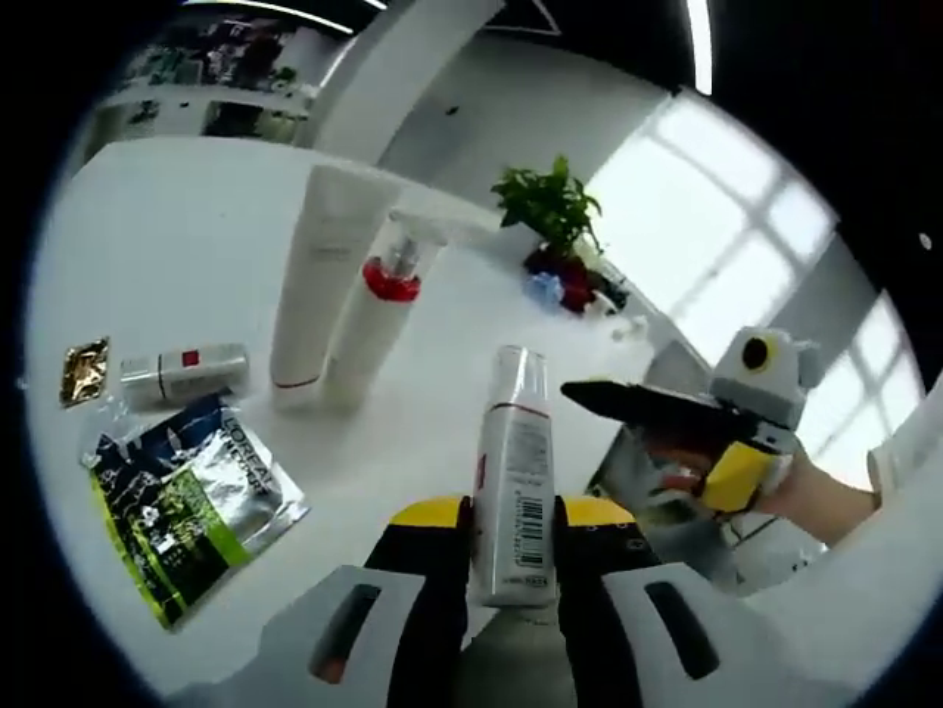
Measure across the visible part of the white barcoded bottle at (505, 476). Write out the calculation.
True span ≈ 3.0 cm
Opposite edges: (476, 476), (553, 476)
Apparent span = 553 - 476 = 77 px
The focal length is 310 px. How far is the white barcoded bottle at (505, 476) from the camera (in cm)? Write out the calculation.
Depth = focal length * true span / apparent span = 310 * 3.0 / 77 = 12.1 cm
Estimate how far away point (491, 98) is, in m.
2.125
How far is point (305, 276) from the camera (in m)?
0.143
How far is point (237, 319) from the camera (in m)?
0.222
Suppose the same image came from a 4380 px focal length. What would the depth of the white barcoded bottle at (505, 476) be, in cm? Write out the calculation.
Depth = focal length * true span / apparent span = 4380 * 3.0 / 77 = 170.6 cm
